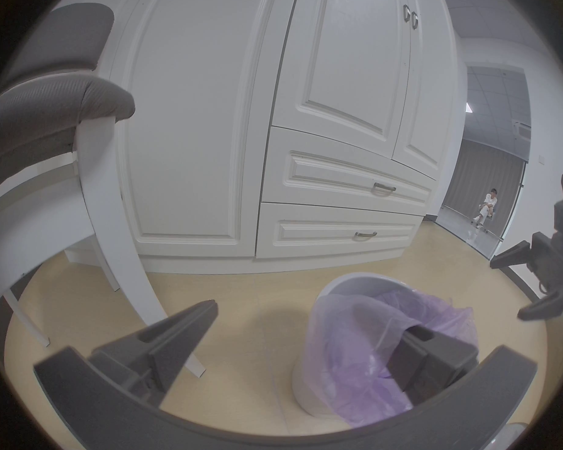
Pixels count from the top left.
- depth reading for the surface at (221, 162) (centimeters): 32.9
- distance from the surface at (332, 263) to the surface at (221, 162) (centimeters): 51.8
- the surface at (236, 303) compared to the surface at (257, 146), nearer: surface at (257, 146)
- camera-nearest of the surface at (332, 263) and the surface at (262, 335): surface at (262, 335)
- camera depth of the surface at (348, 224) (centimeters): 51.1
- viewer distance to the surface at (345, 193) (centimeters): 44.3
- distance between the surface at (345, 193) and the surface at (236, 303) (centimeters): 45.1
